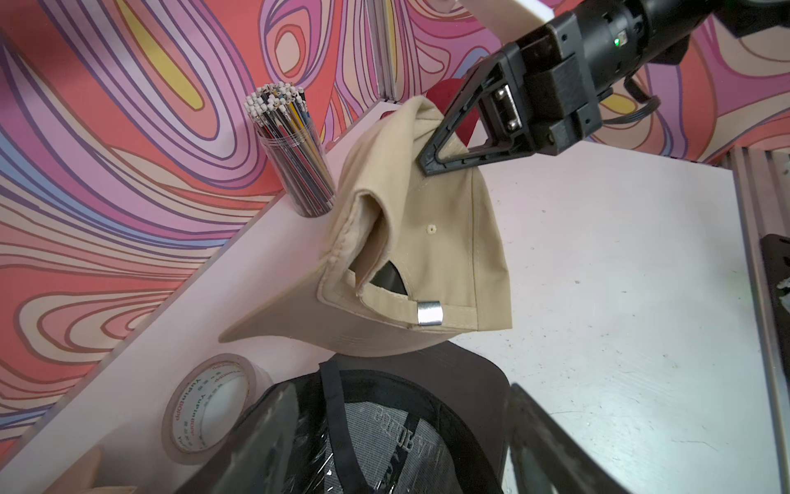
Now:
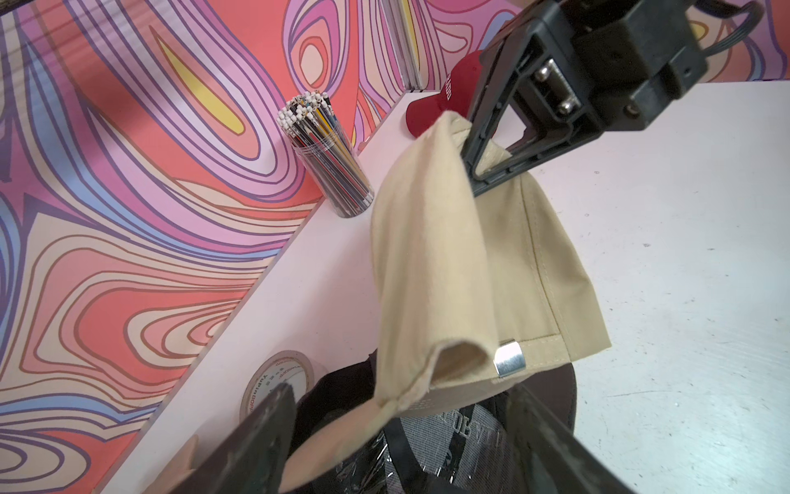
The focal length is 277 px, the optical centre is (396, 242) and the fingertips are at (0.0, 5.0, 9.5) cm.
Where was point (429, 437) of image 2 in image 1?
[372, 451]
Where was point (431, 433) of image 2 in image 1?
[374, 447]
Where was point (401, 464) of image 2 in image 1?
[346, 477]
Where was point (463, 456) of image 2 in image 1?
[404, 470]
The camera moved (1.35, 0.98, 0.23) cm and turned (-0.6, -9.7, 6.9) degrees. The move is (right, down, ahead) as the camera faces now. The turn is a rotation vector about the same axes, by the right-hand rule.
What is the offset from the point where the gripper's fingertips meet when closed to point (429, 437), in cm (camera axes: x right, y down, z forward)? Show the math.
In image 1: (372, 451)
Lens distortion: small, but non-square pixels can throw off triangulation
Depth ≈ 27.1 cm
Right of the camera ≈ 3.2 cm
Down from the camera ≈ 17.9 cm
Offset = (right, down, depth) - fingertips = (3.2, 17.9, 27.1) - (0.0, 5.0, 9.5) = (3.2, 12.9, 17.6) cm
Would the fingertips close on that exact spot? no
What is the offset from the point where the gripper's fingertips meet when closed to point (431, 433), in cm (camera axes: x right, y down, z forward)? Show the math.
In image 1: (374, 447)
Lens distortion: small, but non-square pixels can throw off triangulation
Depth ≈ 27.3 cm
Right of the camera ≈ 3.4 cm
Down from the camera ≈ 17.7 cm
Offset = (right, down, depth) - fingertips = (3.4, 17.7, 27.3) - (0.0, 5.0, 9.5) = (3.4, 12.7, 17.8) cm
Would the fingertips close on that exact spot? no
